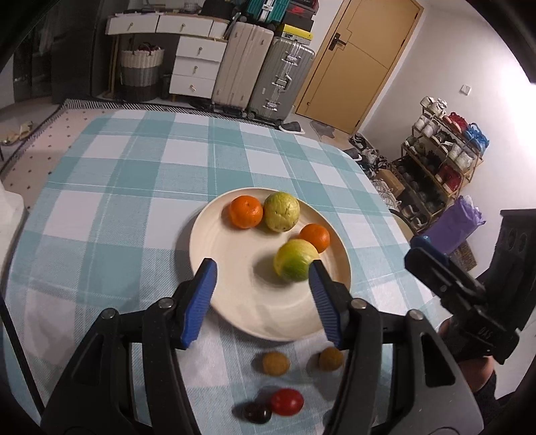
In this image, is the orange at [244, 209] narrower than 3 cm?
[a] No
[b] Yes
a
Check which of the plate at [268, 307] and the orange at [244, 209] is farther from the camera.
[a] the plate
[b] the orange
b
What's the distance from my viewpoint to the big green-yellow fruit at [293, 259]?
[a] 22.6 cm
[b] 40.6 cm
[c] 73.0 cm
a
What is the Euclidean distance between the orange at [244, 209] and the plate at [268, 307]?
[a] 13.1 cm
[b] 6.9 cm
a
